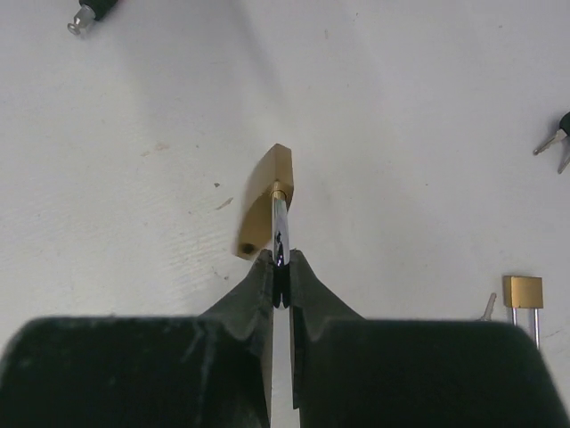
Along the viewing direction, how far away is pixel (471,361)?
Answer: It's roughly 3.2 cm from the lens.
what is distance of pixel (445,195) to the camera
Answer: That's 30.3 cm.
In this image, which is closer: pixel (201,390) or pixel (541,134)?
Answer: The closer one is pixel (201,390).
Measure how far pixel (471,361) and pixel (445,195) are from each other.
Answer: 29.9 cm or so.
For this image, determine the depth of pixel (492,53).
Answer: 33.8 cm or so.
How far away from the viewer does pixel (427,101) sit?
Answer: That's 31.7 cm.
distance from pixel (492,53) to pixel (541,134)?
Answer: Straight line: 9.3 cm.
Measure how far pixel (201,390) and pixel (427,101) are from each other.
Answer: I get 34.0 cm.
